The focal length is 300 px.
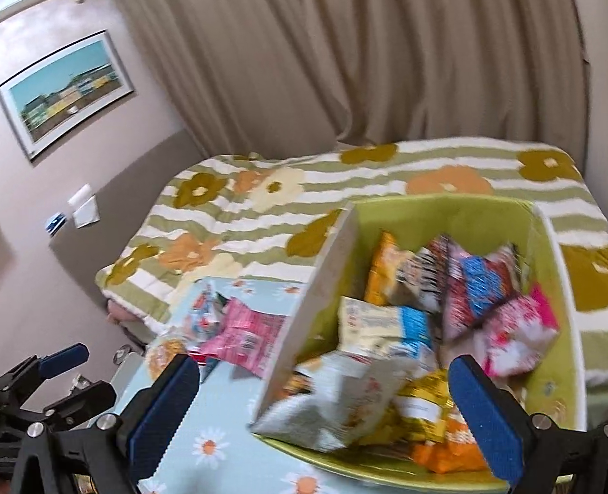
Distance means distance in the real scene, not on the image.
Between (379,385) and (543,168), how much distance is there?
965mm

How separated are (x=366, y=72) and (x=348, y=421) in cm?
137.6

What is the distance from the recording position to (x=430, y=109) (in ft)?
3.816

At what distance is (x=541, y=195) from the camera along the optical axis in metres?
0.634

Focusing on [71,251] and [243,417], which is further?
[71,251]

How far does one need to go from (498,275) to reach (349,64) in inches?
48.00

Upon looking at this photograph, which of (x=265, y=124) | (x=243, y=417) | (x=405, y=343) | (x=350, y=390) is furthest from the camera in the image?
(x=265, y=124)

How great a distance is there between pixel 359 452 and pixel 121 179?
1.574m

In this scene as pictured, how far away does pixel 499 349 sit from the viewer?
0.225 meters

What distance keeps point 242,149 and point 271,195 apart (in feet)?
2.354

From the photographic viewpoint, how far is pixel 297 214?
40.22 inches

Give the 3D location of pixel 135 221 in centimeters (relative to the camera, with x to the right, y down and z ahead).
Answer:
(-86.4, -14.8, 133.5)

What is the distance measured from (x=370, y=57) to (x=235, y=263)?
1.053 metres

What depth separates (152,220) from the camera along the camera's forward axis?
1302 mm

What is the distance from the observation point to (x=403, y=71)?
1115 mm

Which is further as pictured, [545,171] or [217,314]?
[545,171]

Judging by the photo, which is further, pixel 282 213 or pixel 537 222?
pixel 282 213

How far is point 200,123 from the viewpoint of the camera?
1.666 m

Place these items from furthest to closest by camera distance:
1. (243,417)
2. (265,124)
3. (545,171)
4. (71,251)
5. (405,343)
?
(265,124) > (71,251) > (545,171) > (243,417) > (405,343)

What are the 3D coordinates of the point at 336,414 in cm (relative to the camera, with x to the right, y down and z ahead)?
(2.1, 11.4, 17.8)

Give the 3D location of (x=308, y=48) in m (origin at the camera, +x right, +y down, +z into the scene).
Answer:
(0.007, -0.941, 1.166)

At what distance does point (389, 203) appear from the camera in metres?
0.364

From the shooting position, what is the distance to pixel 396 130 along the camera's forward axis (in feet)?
4.269
